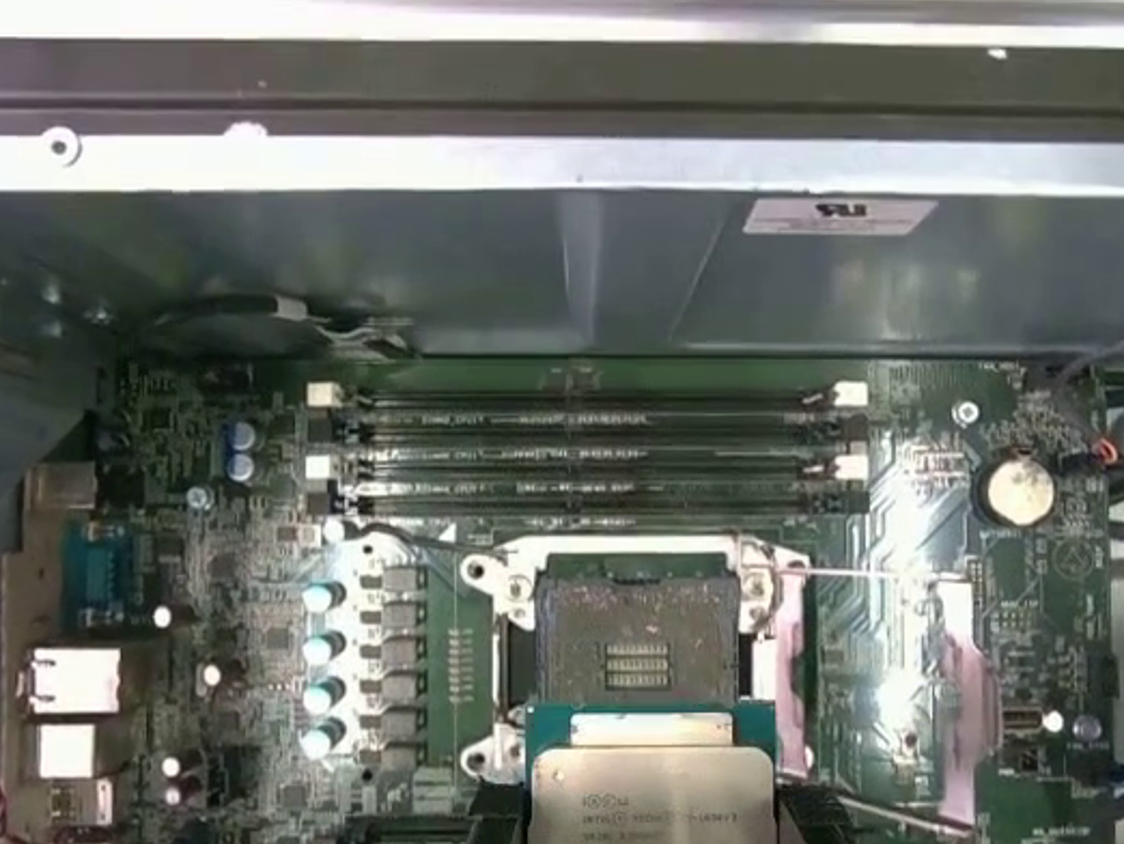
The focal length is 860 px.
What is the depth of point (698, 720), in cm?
15.4
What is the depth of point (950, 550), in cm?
25.6
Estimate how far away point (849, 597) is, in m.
0.254
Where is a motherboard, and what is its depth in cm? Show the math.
Pixel: (336, 565)
Edges: (43, 661), (1109, 653)
Size in pixels = sqrt((1109 - 43)**2 + (661 - 653)**2) = 1066 px
True size ~ 30.0 cm
Depth = focal length * true size / size in pixels = 860 * 30.0 / 1066 = 24.2 cm
